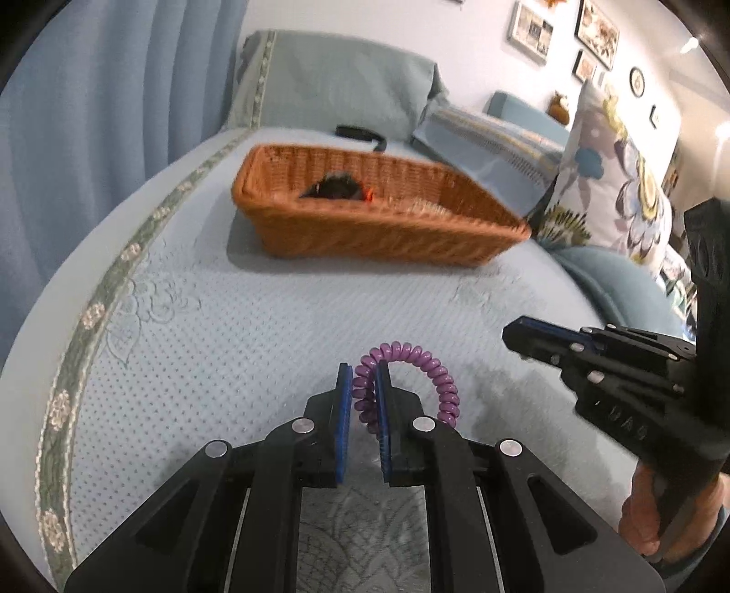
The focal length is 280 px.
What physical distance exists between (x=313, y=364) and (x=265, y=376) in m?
0.030

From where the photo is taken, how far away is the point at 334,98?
87.5 cm

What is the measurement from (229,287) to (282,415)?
110mm

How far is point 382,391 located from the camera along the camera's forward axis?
0.099m

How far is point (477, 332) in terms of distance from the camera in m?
0.216

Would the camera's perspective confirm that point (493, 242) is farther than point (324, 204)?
Yes

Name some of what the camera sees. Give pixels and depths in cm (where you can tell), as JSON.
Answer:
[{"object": "blue curtain", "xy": [91, 114]}, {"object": "purple spiral bracelet", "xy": [429, 370]}, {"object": "brown wicker basket", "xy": [378, 232], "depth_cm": 21.9}]

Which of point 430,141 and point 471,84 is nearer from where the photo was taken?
point 430,141

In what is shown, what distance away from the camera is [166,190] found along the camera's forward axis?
318 mm

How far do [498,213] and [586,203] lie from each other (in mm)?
276

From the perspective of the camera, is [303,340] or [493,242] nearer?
[303,340]

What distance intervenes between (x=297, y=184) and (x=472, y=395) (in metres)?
0.301

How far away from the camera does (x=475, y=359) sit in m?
0.194

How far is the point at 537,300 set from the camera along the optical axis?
0.283 meters

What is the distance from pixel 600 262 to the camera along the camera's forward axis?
0.369m

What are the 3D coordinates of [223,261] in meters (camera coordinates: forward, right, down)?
(0.217, -0.121, -0.035)

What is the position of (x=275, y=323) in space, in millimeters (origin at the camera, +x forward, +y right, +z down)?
(181, -60, 15)

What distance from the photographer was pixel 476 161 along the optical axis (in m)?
0.671
